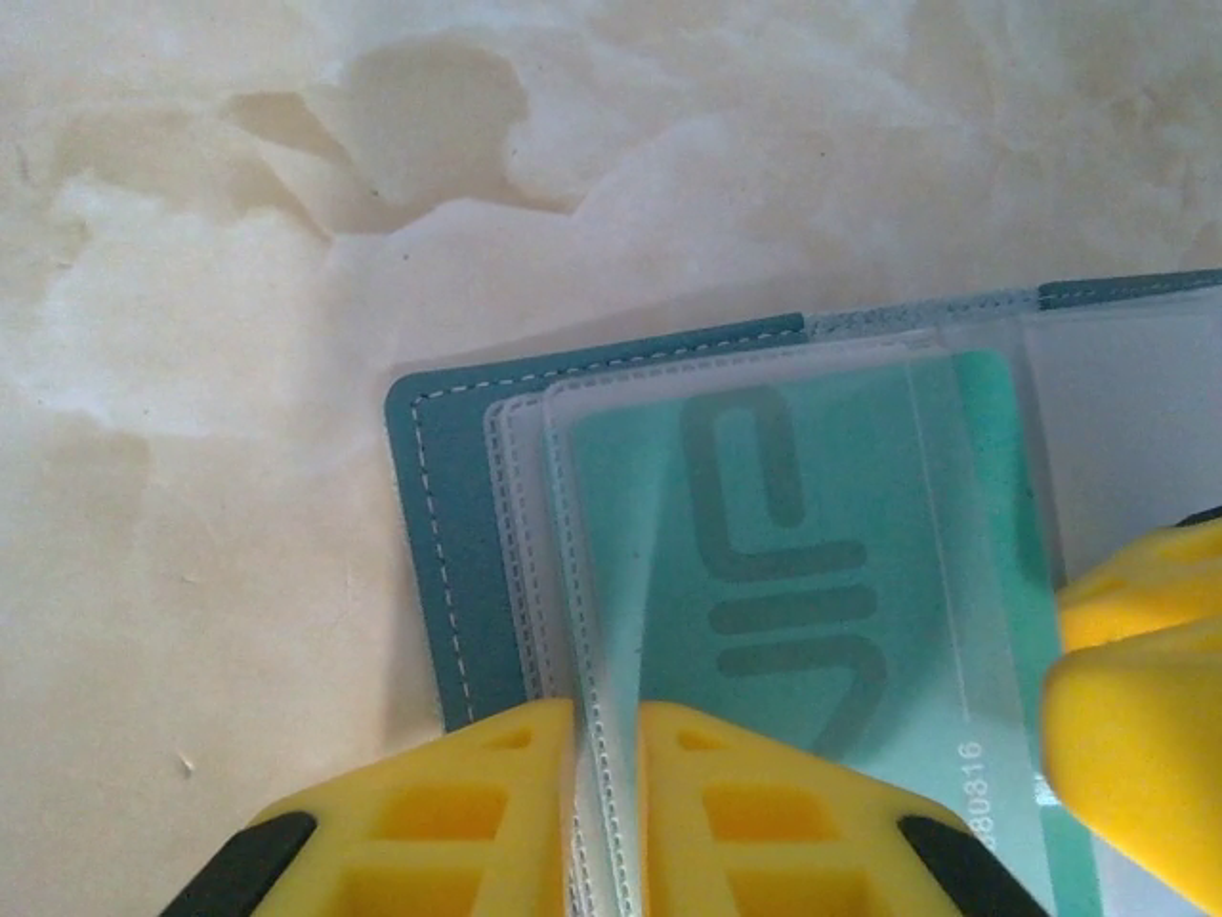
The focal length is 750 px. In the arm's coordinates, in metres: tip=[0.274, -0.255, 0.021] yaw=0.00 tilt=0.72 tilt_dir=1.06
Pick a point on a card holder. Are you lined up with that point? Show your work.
Card holder: pixel (449, 554)
Spot straight below the gripper: (604, 738)
Error right in the image: about -0.019 m
Error up in the image: about 0.023 m
Image right, in the arm's axes = (cos(yaw), sin(yaw)) = (cos(0.00), sin(0.00)) = (1.000, 0.000)
Image up, in the arm's axes = (-sin(yaw), cos(yaw)) = (0.000, 1.000)
Move = error right * image right + error up * image up = -0.019 * (1.000, 0.000) + 0.023 * (0.000, 1.000) = (-0.019, 0.023) m
Goal = tip + move = (0.274, -0.255) + (-0.019, 0.023) = (0.255, -0.232) m
Distance to move = sqrt((-0.019)^2 + 0.023^2) = 0.030 m
Lined up (within 0.02 m)? 0.030 >= 0.02, so no
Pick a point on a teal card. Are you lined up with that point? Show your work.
Teal card: pixel (841, 575)
Spot straight below the gripper: (604, 738)
Error right in the image: about 0.027 m
Error up in the image: about 0.021 m
Image right, in the arm's axes = (cos(yaw), sin(yaw)) = (cos(0.00), sin(0.00)) = (1.000, 0.000)
Image up, in the arm's axes = (-sin(yaw), cos(yaw)) = (0.000, 1.000)
Move = error right * image right + error up * image up = 0.027 * (1.000, 0.000) + 0.021 * (0.000, 1.000) = (0.027, 0.021) m
Goal = tip + move = (0.274, -0.255) + (0.027, 0.021) = (0.301, -0.234) m
Distance to move = sqrt(0.027^2 + 0.021^2) = 0.034 m
Lined up (within 0.02 m)? 0.034 >= 0.02, so no
